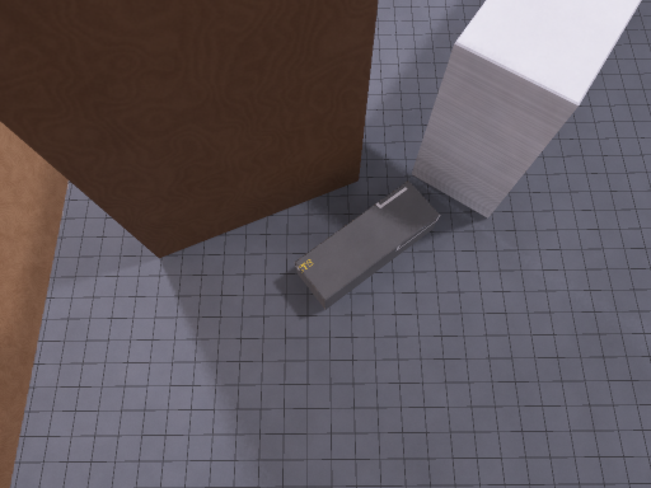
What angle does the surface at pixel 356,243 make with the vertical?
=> 90 deg
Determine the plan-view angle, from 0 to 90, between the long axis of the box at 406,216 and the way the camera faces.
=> 56 deg
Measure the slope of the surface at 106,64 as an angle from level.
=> 90 deg
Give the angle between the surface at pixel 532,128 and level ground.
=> 90 deg
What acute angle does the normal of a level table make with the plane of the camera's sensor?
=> 71 deg
